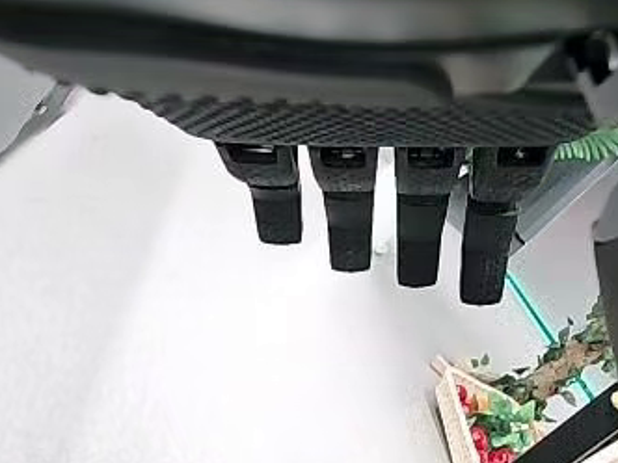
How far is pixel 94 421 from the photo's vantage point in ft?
2.25

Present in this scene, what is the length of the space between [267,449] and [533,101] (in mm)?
859

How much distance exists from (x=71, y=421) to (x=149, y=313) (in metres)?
0.28

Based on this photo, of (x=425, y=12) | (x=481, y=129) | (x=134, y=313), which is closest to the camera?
(x=425, y=12)

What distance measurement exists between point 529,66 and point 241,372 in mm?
954

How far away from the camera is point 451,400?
1.30 meters

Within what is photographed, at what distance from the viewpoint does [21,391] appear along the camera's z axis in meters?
0.66

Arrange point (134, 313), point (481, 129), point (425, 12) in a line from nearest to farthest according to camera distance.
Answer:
point (425, 12) → point (481, 129) → point (134, 313)

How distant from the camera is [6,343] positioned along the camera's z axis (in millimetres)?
700

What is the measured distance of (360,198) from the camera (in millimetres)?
158

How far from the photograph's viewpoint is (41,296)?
801mm

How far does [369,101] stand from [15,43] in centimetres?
3.5

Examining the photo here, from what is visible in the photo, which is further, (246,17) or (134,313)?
(134,313)

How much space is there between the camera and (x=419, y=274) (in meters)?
0.20

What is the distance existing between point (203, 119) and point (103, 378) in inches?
29.25

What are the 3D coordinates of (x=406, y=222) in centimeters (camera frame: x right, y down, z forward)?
(3.0, -0.3, 17.4)

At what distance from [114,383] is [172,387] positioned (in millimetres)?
91

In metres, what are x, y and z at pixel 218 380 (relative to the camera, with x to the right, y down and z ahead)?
(-0.145, 0.240, 0.907)

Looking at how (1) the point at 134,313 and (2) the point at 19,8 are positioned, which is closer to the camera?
(2) the point at 19,8

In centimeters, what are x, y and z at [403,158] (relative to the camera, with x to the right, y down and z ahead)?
(2.3, -1.7, 13.6)

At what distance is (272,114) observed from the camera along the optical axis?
0.265 feet

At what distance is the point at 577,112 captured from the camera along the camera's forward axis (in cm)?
6.6
